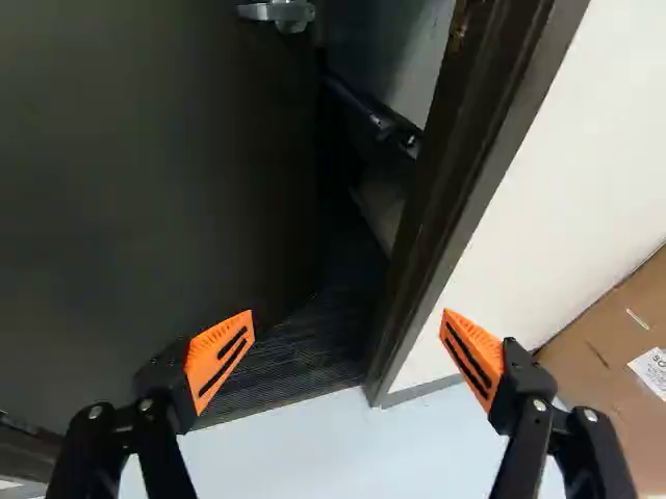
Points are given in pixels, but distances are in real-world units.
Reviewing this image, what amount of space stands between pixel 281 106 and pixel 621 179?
0.670 m

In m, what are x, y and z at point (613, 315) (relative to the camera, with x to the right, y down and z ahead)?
(0.830, 0.172, 0.738)

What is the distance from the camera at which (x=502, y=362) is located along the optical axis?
0.123 m

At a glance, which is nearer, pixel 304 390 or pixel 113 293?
pixel 113 293

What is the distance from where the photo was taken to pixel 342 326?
1.107 meters

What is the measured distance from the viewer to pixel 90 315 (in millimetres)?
546

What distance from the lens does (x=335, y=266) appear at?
1.374 m

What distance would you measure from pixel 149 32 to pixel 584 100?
603mm

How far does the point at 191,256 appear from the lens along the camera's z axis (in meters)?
0.638

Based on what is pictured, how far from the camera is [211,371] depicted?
0.136 meters

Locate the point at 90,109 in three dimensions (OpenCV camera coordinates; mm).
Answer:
(-398, -237, 379)

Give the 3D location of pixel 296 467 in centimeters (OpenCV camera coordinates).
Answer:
(-13.7, 62.1, 73.5)

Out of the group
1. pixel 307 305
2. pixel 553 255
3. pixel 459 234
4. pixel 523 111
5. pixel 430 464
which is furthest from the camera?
pixel 307 305

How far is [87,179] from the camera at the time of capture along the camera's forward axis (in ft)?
1.390

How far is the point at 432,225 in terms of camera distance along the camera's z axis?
381 millimetres

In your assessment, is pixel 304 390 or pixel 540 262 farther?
pixel 304 390

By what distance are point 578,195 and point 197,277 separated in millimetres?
831

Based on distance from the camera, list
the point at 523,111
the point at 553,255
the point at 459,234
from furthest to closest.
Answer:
the point at 553,255, the point at 459,234, the point at 523,111

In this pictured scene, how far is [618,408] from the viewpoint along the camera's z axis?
733 millimetres

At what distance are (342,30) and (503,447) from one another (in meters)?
2.140

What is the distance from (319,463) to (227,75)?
102.8 cm

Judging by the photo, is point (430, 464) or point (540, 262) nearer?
point (540, 262)

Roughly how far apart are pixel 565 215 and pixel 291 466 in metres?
0.924
